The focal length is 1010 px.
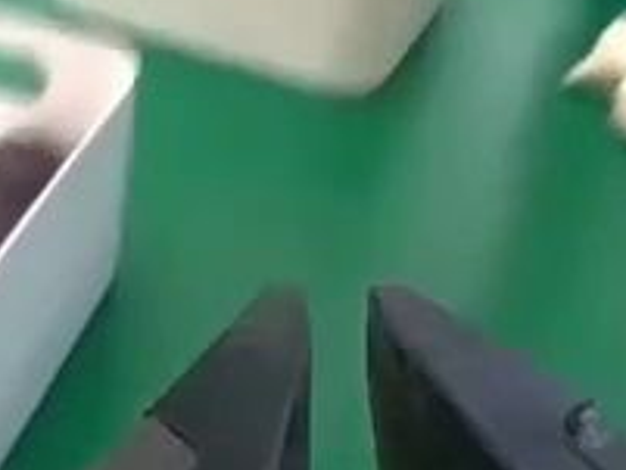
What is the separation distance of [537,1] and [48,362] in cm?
35.4

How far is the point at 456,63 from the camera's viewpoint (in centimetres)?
49.0

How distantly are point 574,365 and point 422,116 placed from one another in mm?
149

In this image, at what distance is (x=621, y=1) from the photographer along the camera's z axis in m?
0.556

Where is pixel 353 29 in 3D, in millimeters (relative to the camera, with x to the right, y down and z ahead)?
(17, -89, 434)

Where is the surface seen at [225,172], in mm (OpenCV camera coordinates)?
(-36, -26, 411)

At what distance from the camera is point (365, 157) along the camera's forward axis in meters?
0.428

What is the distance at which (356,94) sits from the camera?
0.462m

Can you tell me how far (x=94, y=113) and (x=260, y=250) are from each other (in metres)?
0.083

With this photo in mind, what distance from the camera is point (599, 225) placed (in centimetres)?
40.7

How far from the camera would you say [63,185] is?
27.6cm

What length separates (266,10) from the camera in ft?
1.445

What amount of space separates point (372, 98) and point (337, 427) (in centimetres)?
19.0

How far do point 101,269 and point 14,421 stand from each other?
65 millimetres

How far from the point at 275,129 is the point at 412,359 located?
354mm

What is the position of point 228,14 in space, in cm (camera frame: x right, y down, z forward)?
(-3.8, -10.0, 45.0)

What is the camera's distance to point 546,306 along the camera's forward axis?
0.368m

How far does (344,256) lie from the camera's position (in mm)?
379
